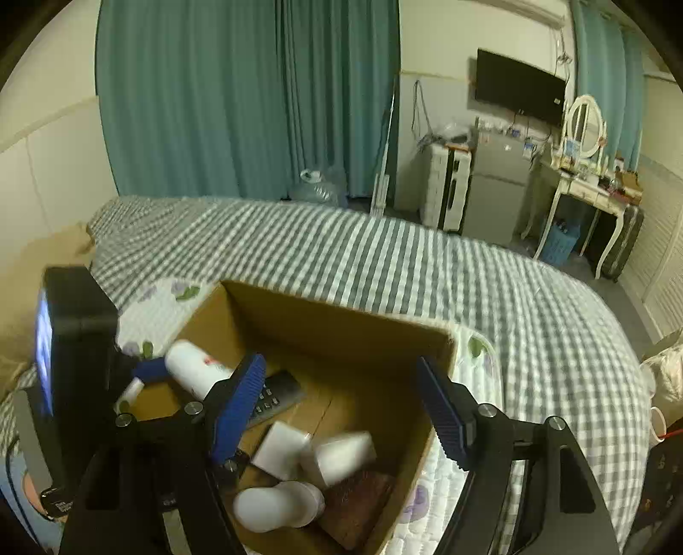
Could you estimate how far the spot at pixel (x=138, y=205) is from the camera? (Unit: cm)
Approx. 65 cm
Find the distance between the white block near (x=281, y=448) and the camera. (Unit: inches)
Approx. 8 in
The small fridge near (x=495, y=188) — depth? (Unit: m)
Approx. 1.46 m
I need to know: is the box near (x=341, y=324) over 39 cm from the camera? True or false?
False
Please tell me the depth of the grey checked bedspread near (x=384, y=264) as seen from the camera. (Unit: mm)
Approx. 388 mm
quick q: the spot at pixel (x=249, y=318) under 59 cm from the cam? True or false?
True
